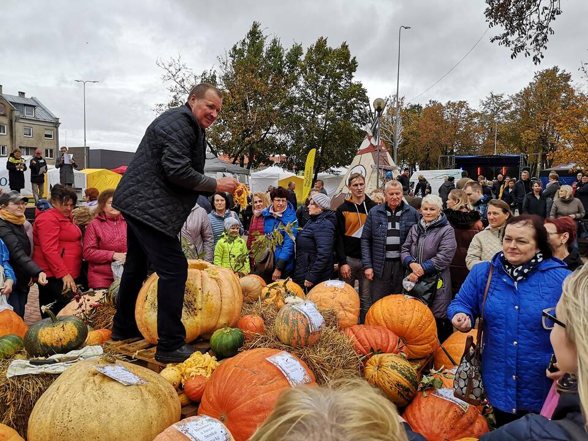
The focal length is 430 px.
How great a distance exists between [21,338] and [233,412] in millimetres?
1602

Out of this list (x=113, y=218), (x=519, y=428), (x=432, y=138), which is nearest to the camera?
(x=519, y=428)

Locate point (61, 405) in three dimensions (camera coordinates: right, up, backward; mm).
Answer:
(-1031, -819, -1903)

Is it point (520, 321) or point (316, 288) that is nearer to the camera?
point (520, 321)

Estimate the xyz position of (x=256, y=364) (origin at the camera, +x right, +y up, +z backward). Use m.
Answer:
(-0.20, -0.76, -2.26)

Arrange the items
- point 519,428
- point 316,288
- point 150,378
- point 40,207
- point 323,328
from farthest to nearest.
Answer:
point 40,207
point 316,288
point 323,328
point 150,378
point 519,428

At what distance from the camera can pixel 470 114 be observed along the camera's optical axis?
42.6 m

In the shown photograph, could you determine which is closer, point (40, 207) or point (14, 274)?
point (14, 274)

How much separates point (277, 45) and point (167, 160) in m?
35.2

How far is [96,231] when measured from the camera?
4.45 meters

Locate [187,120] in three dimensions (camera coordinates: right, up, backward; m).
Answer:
(-0.65, 0.61, -2.61)

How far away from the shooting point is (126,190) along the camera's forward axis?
2.62 m

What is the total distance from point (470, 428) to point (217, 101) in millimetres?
2481

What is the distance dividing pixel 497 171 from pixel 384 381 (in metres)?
27.6

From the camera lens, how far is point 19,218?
166 inches

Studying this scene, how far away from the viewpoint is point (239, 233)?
578 centimetres

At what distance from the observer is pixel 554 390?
149cm

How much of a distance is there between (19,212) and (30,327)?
6.75 feet

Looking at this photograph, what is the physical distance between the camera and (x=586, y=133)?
58.6 ft

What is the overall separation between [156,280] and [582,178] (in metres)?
14.2

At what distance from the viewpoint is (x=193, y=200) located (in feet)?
9.04

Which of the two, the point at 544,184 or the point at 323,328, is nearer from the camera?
the point at 323,328

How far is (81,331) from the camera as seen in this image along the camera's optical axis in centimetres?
264
